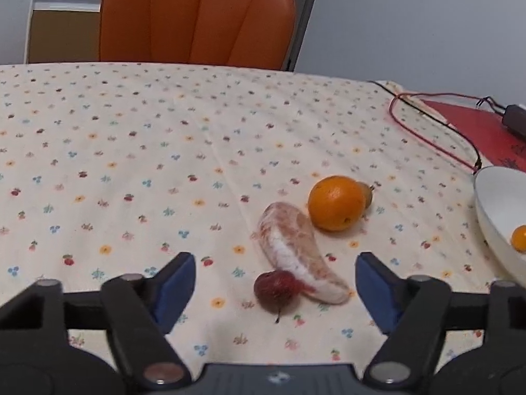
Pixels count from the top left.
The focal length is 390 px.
[INFO] the orange at x=338, y=199 width: 4.2 cm
[INFO] 3D dist the orange at x=338, y=199 to the white bowl at x=511, y=199: 24.7 cm
[INFO] the orange at x=338, y=199 camera distance: 27.8 cm
[INFO] the white bowl at x=511, y=199 depth estimate: 38.3 cm
